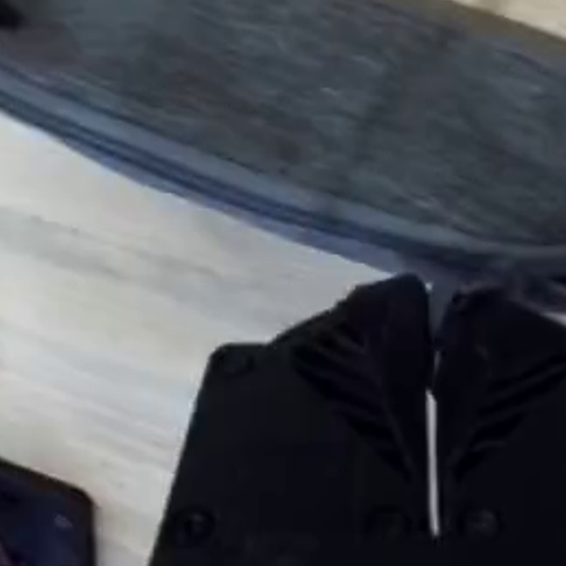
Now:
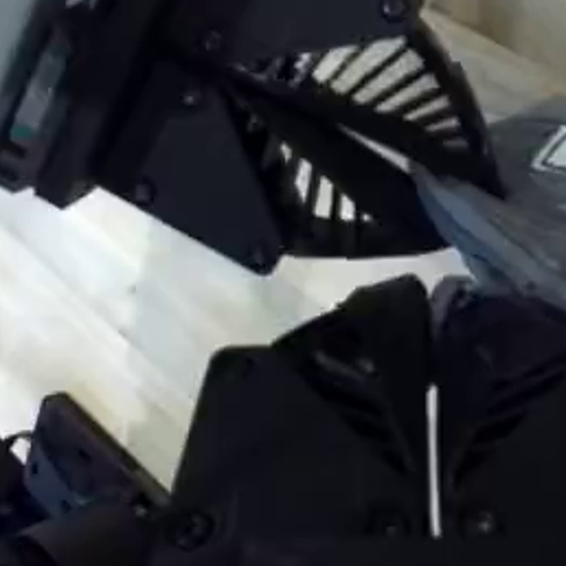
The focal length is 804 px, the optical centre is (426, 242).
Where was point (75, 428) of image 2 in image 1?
out of view
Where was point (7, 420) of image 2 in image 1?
out of view
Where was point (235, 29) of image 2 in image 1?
out of view
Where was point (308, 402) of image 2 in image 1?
on the gripper
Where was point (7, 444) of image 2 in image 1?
out of view
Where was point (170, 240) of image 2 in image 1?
out of view
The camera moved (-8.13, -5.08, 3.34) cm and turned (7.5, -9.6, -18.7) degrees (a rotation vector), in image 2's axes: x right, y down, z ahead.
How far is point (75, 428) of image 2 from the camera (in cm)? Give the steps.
Match in image 1: out of view, so can't triangulate
Depth ≈ 45.7 cm
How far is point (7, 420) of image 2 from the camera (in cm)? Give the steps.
Match in image 1: out of view, so can't triangulate
Depth ≈ 51.0 cm
